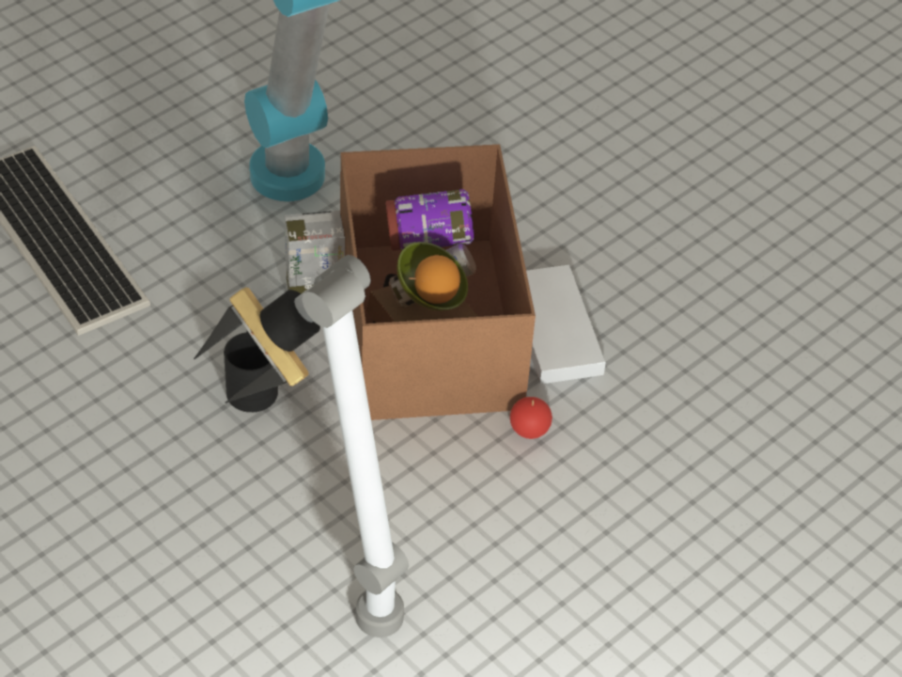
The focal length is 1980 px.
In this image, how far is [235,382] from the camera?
305.5 cm

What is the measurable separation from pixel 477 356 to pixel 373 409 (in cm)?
19.2

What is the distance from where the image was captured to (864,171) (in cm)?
353.8

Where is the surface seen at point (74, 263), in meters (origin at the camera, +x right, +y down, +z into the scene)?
(-0.623, -0.124, 3.273)

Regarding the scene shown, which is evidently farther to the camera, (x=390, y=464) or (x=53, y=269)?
(x=53, y=269)

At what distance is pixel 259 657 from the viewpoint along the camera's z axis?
2.801 m

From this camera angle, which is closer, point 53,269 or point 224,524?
point 224,524

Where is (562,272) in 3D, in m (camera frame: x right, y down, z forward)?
(0.185, -0.110, 3.292)

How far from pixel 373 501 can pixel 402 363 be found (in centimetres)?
40.5

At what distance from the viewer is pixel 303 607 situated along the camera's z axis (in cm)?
286.0

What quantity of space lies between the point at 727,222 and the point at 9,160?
1250 millimetres

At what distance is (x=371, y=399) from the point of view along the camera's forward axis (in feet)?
10.048

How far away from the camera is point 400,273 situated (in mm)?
3038

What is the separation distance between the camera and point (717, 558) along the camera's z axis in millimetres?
2953

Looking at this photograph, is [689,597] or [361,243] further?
[361,243]

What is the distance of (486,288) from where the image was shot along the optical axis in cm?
329.9

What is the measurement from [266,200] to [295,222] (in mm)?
268
